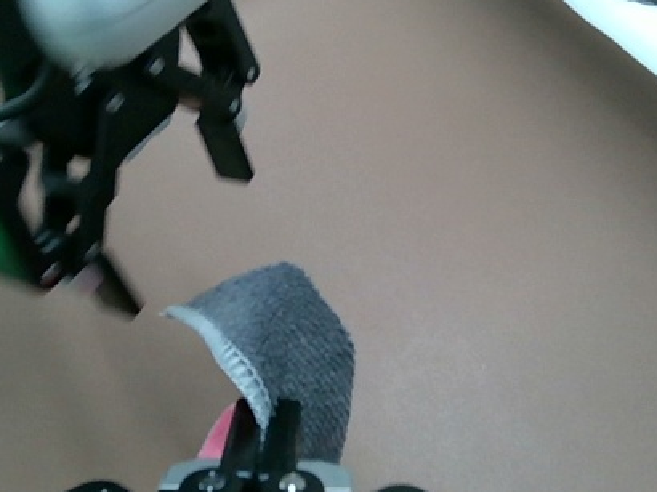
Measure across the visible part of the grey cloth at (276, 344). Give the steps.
Actual size: about 5.3 cm
Opposite edges: (226, 283), (346, 427)
Size in the image = sqrt((346 - 226)^2 + (427 - 283)^2) = 187 px
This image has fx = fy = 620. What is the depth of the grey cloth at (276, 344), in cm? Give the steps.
Depth = focal length * actual size / size in the image = 620 * 5.3 / 187 = 17.6 cm
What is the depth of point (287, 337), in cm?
16.8
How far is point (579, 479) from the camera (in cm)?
44.0
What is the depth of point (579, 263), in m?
0.52
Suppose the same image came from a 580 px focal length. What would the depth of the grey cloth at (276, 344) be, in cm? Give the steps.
Depth = focal length * actual size / size in the image = 580 * 5.3 / 187 = 16.4 cm
